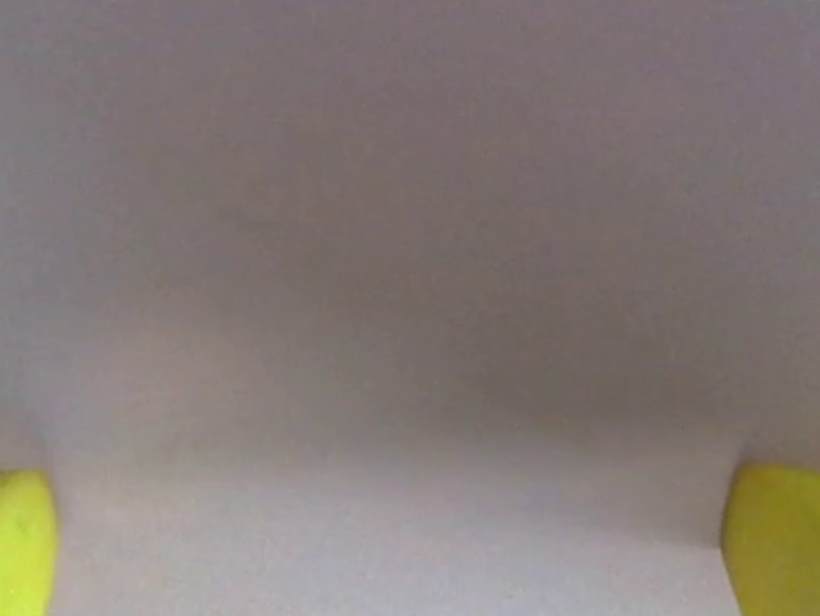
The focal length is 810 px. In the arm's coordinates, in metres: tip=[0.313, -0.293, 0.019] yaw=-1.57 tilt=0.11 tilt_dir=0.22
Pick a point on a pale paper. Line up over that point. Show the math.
Pale paper: pixel (366, 125)
Where the gripper would land: (387, 501)
Error right in the image ~ -0.002 m
Error up in the image ~ 0.046 m
Image right, in the arm's axes = (cos(yaw), sin(yaw)) = (cos(-1.57), sin(-1.57)) = (0.001, -1.000)
Image up, in the arm's axes = (-sin(yaw), cos(yaw)) = (1.000, 0.001)
Move = error right * image right + error up * image up = -0.002 * (0.001, -1.000) + 0.046 * (1.000, 0.001) = (0.046, 0.002) m
Target = tip + move = (0.313, -0.293) + (0.046, 0.002) = (0.359, -0.291) m
Distance to move = sqrt(0.046**2 + 0.002**2) = 0.046 m
Already lined up (within 0.02 m)? 0.046 >= 0.02, so no
